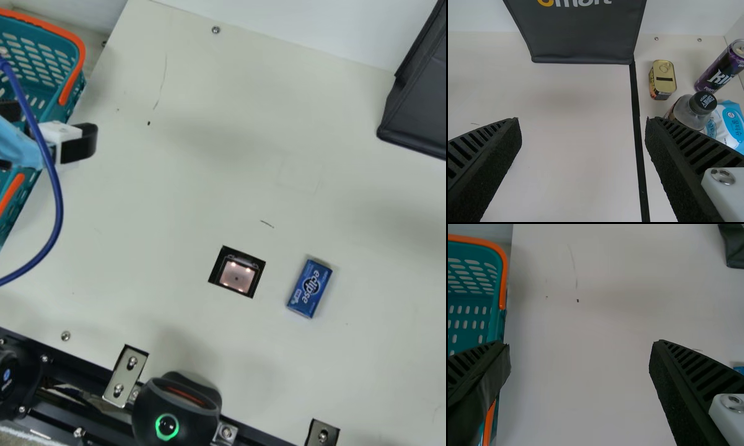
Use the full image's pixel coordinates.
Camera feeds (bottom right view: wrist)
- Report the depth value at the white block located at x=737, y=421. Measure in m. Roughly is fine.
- 0.06 meters
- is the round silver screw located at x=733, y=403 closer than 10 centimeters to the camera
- yes
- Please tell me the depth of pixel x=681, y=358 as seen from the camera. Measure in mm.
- 94 millimeters
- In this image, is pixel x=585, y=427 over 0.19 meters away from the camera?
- yes
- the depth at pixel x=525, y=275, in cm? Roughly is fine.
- 36 centimeters
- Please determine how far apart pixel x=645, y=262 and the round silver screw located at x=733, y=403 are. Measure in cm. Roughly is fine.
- 40 centimeters
